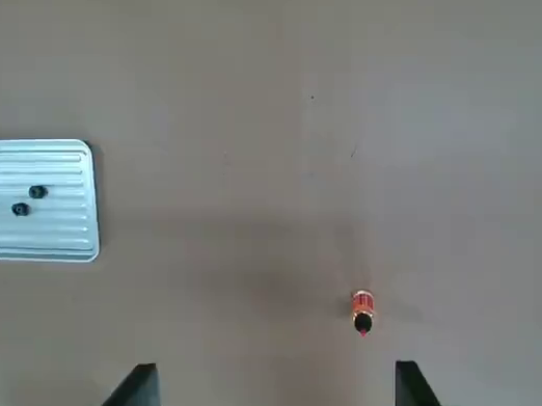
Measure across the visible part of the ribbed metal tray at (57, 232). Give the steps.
Physical size ≈ 19.9 cm
Opposite edges: (34, 139), (34, 259)
Size in the image = 259 - 139 = 120 px
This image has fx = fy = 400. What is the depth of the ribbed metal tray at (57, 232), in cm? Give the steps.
Distance = focal length · physical size / size in the image = 400 · 19.9 / 120 = 66.3 cm
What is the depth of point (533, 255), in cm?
57.1
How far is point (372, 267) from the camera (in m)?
0.61
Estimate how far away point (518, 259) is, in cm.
57.5
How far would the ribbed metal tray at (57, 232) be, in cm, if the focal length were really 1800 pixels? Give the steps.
Distance = focal length · physical size / size in the image = 1800 · 19.9 / 120 = 298.5 cm
